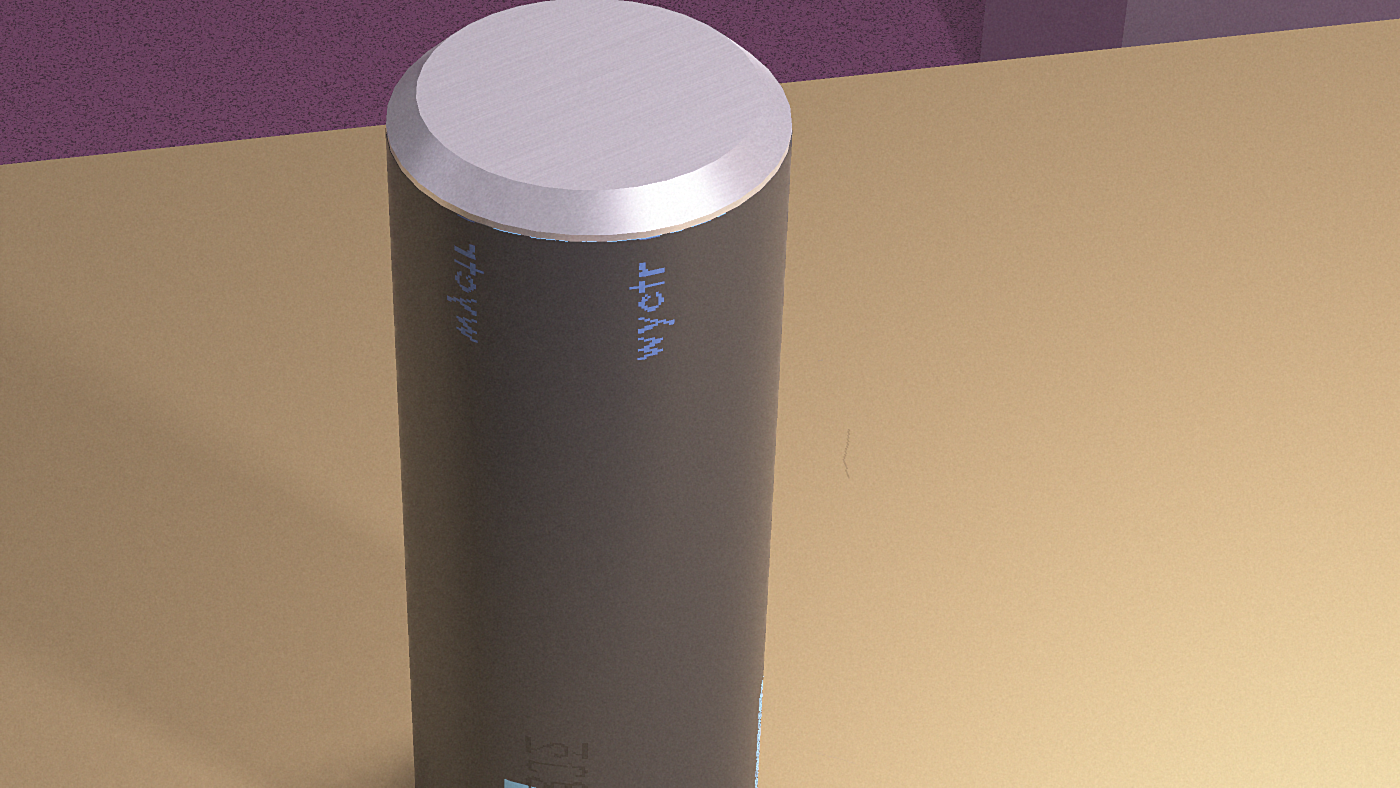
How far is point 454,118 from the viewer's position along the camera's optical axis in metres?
0.40

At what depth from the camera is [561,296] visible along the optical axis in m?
0.39

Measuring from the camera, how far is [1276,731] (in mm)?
506

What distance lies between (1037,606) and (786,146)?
0.490ft

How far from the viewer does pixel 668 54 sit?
412mm

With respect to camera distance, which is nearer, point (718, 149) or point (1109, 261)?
point (718, 149)

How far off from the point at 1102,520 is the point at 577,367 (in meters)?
0.17

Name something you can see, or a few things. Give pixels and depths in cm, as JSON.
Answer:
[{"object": "can", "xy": [587, 395], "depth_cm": 40.3}]

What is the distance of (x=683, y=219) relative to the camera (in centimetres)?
39.0

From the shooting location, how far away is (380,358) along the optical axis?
22.67 inches

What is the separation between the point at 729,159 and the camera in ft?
1.29

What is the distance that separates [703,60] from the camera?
411 mm

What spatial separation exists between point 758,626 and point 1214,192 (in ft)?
0.69

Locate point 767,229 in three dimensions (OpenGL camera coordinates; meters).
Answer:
(0.009, 0.021, -0.404)

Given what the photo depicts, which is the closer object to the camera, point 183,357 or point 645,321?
point 645,321

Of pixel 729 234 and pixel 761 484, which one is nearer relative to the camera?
pixel 729 234

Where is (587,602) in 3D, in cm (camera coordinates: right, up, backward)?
(-1.5, -2.8, -42.6)

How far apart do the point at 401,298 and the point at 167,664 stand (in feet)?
0.40
